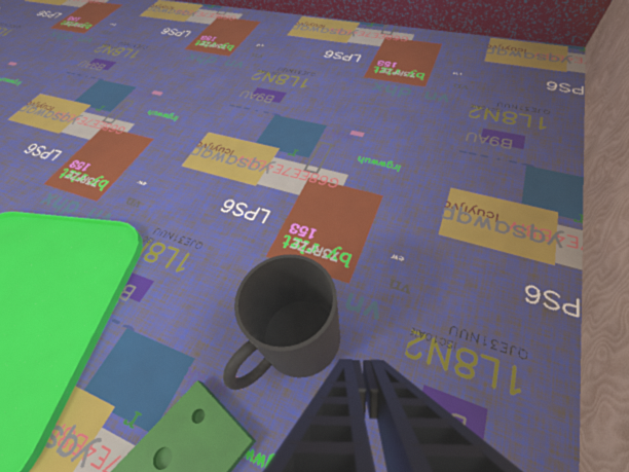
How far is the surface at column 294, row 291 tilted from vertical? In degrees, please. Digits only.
0

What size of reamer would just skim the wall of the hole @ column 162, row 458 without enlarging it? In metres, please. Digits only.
0.017

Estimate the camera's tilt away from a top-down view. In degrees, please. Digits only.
34

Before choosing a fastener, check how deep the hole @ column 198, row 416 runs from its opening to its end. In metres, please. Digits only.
0.008

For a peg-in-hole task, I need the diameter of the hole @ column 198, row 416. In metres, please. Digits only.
0.012

